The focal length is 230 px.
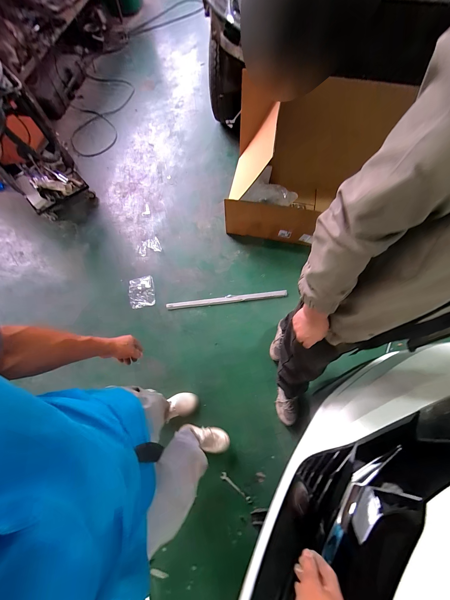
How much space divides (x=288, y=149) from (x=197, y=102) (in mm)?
1129

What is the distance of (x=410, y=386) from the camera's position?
2.124 feet

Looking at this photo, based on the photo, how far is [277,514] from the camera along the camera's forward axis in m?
0.711

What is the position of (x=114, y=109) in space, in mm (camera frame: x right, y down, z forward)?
(-924, -1588, 1882)

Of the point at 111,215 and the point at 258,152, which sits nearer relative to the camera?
the point at 258,152

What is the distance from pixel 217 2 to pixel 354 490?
1871mm

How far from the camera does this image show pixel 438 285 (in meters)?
0.325

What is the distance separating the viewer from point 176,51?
1934mm

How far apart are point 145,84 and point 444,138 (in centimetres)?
256.8

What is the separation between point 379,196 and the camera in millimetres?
264

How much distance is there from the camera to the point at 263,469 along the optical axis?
3.789 ft

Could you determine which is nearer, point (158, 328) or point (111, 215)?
point (158, 328)

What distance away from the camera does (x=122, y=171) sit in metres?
1.752

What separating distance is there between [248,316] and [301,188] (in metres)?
1.081

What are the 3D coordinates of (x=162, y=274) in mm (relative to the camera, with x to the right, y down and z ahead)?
(-421, -172, 1530)

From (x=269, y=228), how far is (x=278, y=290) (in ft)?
1.373

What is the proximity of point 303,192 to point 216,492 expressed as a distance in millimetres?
1996

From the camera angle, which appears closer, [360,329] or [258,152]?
[360,329]

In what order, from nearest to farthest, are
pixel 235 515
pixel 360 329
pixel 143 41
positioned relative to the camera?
pixel 360 329
pixel 235 515
pixel 143 41

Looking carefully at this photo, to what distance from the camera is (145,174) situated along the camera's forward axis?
1.819 meters

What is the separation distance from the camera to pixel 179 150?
186.6 cm

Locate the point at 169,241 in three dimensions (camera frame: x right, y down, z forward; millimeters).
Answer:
(-391, -413, 1602)

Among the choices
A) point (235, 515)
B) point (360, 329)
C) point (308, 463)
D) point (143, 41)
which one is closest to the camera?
point (360, 329)
